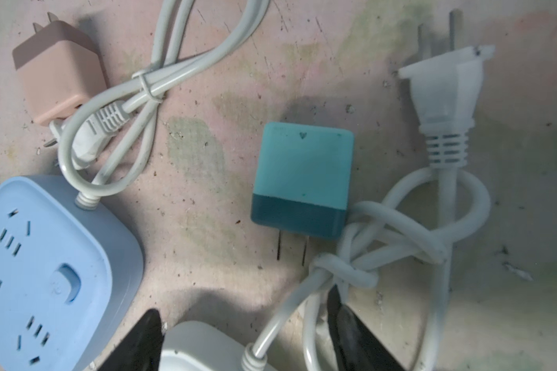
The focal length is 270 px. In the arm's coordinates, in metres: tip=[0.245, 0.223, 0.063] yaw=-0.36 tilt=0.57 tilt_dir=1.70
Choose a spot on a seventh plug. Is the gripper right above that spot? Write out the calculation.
Seventh plug: pixel (303, 175)
Going straight down, the gripper lands at: (270, 269)
Error right in the image ≈ 0.019 m
Error up in the image ≈ 0.048 m
Image right, in the arm's axes = (cos(yaw), sin(yaw)) = (cos(-0.36), sin(-0.36)) = (0.936, -0.352)
Image up, in the arm's axes = (-sin(yaw), cos(yaw)) = (0.352, 0.936)
Move = error right × image right + error up × image up = 0.019 × (0.936, -0.352) + 0.048 × (0.352, 0.936) = (0.035, 0.038) m
Target = tip + move = (0.245, 0.223) + (0.035, 0.038) = (0.280, 0.261) m
Length of the move = √(0.035² + 0.038²) = 0.052 m
Lined up (within 0.02 m)? 0.052 ≥ 0.02, so no
